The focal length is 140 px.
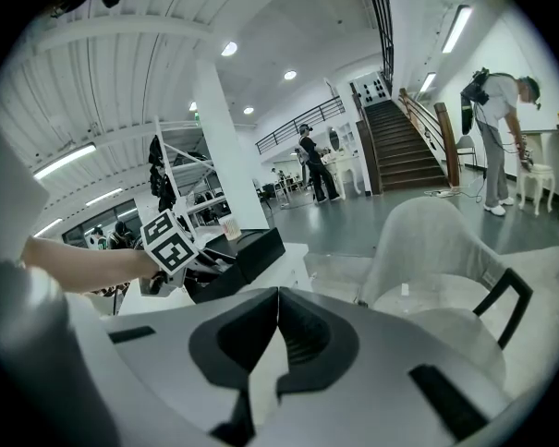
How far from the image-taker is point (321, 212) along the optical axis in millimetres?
2386

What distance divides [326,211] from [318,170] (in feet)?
3.280

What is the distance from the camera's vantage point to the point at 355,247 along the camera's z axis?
3.784ft

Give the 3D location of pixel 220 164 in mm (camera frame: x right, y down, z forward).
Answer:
(-599, -591, 1282)

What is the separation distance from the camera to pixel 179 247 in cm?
20.0

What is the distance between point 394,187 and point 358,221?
1.335 m

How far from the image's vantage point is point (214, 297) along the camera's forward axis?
0.252 m

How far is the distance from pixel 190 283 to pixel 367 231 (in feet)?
5.015

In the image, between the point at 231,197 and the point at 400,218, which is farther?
the point at 231,197

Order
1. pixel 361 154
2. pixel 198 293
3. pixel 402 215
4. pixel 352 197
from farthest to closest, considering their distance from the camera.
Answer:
pixel 352 197 > pixel 361 154 > pixel 402 215 > pixel 198 293

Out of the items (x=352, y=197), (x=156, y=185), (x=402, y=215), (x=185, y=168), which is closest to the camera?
(x=402, y=215)

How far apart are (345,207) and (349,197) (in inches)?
23.91

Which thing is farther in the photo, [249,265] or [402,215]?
[402,215]

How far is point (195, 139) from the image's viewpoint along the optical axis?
1484 mm

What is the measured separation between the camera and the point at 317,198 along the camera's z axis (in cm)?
305.1

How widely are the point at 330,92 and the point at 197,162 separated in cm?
645.6

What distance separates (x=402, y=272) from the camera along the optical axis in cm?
35.9

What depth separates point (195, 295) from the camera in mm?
227

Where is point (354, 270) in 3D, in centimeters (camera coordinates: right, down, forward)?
(58.3, 36.8, 99.0)

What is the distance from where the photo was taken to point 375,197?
6.947ft

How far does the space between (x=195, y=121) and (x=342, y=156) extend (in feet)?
8.436

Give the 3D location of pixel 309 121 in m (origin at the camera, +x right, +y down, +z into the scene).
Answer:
(1.288, -4.429, 5.158)

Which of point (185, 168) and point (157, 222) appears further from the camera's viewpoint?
point (185, 168)
